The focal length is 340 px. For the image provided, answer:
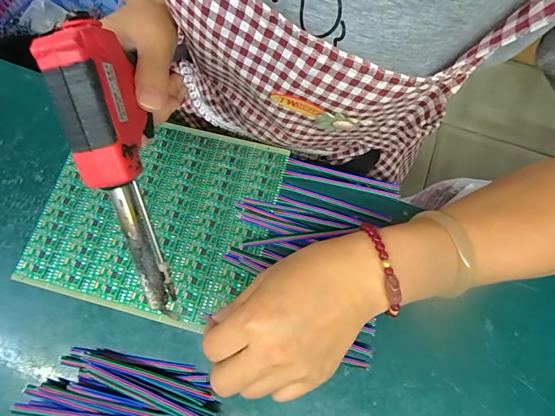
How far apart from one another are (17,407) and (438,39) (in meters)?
0.357

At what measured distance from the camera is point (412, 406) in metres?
0.252

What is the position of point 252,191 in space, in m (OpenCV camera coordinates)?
(-0.022, -0.014, 0.294)

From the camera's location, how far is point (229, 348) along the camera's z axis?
0.689ft

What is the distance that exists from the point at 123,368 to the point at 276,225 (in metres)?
0.157

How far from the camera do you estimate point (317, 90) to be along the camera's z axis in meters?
0.225

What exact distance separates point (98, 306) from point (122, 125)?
0.160 m

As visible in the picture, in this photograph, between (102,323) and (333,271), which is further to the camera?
(102,323)

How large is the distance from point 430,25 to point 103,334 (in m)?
0.306

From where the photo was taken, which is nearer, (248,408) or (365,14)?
(365,14)

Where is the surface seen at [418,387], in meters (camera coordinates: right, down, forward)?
(0.103, 0.132, 0.256)

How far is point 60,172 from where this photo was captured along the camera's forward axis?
29.9 centimetres

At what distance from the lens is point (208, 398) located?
248mm

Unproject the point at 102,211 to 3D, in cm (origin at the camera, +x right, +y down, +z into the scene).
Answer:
(-15.2, 0.3, 29.0)

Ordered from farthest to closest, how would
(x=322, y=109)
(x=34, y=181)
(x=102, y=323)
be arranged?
(x=34, y=181) > (x=102, y=323) > (x=322, y=109)

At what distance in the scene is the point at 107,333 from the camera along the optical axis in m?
0.267

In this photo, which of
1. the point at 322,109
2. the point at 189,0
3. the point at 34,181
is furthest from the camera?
the point at 34,181

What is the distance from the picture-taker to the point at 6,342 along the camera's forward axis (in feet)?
0.866

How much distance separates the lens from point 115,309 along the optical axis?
0.270m

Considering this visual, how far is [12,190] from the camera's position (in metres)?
0.297

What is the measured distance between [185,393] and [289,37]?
0.250 m

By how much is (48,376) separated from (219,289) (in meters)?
0.142

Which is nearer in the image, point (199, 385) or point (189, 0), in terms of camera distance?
point (189, 0)
